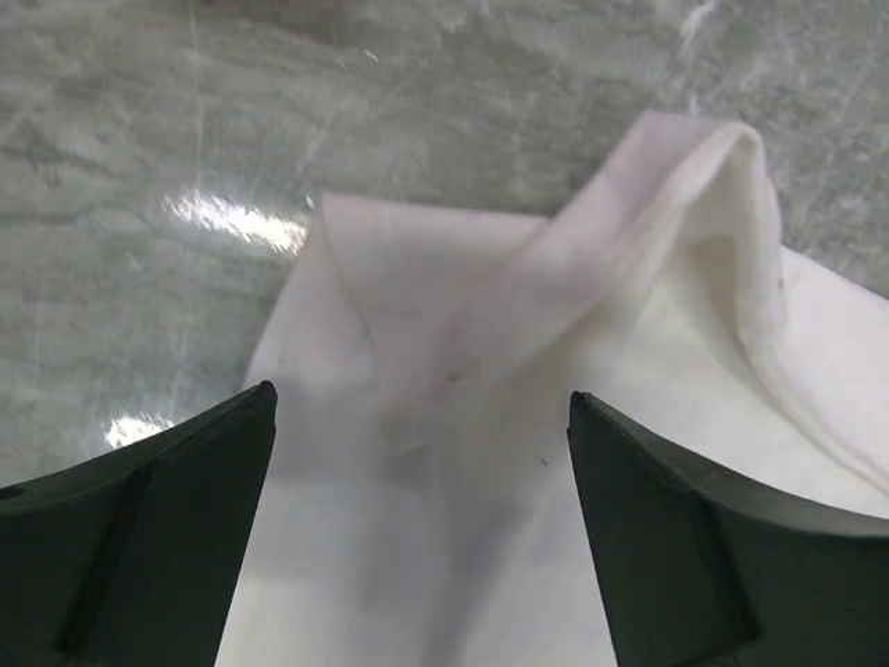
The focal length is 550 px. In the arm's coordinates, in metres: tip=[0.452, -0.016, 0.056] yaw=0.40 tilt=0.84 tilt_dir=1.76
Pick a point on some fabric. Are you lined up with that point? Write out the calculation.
Fabric: at (434, 336)
Spot straight below the gripper: (404, 384)
Gap right in the image ≈ 0.010 m
Gap up in the image ≈ 0.015 m
Image right, in the arm's axes = (cos(yaw), sin(yaw)) = (cos(0.40), sin(0.40)) = (0.921, 0.389)
Image up, in the arm's axes = (-sin(yaw), cos(yaw)) = (-0.389, 0.921)
Move = gap right · image right + gap up · image up = 0.010 · (0.921, 0.389) + 0.015 · (-0.389, 0.921) = (0.003, 0.018) m
Target = tip + move = (0.452, -0.016) + (0.003, 0.018) = (0.455, 0.002) m
Length of the move = √(0.003² + 0.018²) = 0.018 m
Lined up (within 0.02 m)? 0.018 < 0.02, so yes
